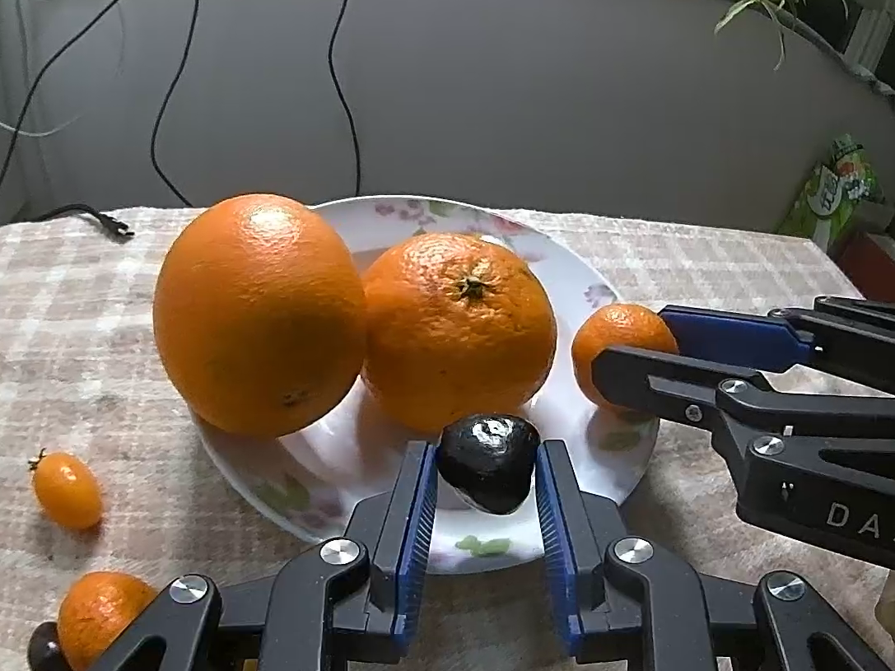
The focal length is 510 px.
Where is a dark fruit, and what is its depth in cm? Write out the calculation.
Pixel: (488, 452)
Opposite edges: (475, 507), (495, 414)
Apparent size = √((495 - 475)² + (507 - 414)²) = 95 px
True size ≈ 2.3 cm
Distance from the camera = focal length · true size / apparent size = 510 · 2.3 / 95 = 12.3 cm
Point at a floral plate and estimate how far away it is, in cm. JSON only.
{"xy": [305, 482], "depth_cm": 14.4}
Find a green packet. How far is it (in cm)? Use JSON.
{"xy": [822, 210], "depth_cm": 75.3}
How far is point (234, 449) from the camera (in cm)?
13.5
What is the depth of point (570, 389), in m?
0.202
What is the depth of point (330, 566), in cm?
7.5
